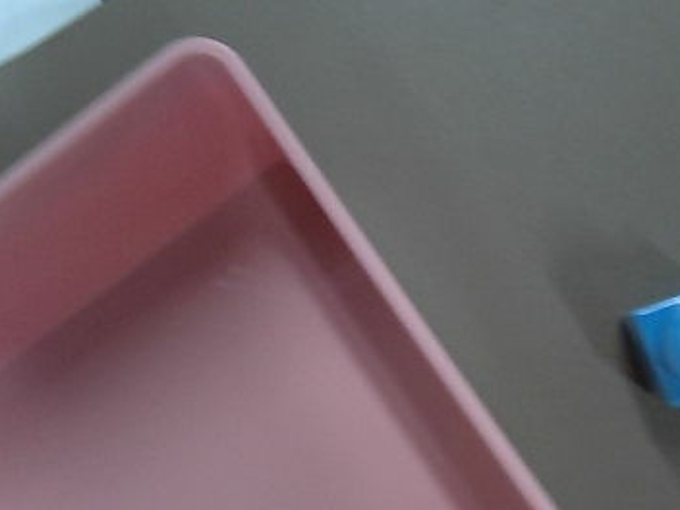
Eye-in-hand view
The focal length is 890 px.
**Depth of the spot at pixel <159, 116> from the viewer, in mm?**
~243 millimetres

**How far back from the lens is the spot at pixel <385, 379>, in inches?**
~12.7 inches

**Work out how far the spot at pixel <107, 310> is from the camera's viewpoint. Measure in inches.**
~13.6 inches

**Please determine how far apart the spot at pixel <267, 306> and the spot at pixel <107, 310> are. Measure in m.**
~0.063 metres

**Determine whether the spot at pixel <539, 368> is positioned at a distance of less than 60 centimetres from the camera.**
yes

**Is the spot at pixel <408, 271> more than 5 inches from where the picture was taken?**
yes

